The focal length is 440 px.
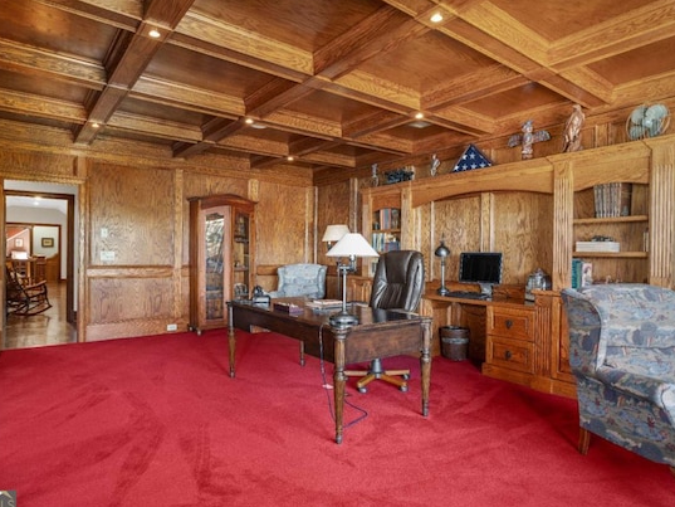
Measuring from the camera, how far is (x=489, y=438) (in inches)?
109

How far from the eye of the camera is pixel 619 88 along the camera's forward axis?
383cm

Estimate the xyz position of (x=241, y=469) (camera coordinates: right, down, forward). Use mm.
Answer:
(-506, 1144, 2350)

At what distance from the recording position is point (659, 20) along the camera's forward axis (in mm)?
2682

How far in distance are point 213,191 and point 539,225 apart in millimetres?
4512

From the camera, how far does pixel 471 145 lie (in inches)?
194

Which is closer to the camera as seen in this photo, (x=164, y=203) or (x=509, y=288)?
(x=509, y=288)

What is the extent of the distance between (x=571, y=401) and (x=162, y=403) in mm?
3146

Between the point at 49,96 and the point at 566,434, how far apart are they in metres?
5.26

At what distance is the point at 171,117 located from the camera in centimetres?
487

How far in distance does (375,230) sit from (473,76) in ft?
8.46

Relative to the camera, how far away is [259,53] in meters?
3.01

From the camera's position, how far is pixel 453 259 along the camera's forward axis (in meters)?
5.21

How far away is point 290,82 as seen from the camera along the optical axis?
3604 mm

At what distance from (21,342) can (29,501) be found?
425 cm

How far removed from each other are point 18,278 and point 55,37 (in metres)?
7.08

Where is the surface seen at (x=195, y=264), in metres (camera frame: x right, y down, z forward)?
(-1.97, 0.16, 6.13)

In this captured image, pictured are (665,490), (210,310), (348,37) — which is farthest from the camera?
(210,310)

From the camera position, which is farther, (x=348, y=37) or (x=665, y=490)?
(x=348, y=37)

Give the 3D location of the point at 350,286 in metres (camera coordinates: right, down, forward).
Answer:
(0.17, 0.44, 5.96)

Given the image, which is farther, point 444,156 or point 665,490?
point 444,156

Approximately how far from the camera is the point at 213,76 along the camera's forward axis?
3.69m

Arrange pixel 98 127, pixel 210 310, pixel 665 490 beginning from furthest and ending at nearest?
pixel 210 310 → pixel 98 127 → pixel 665 490
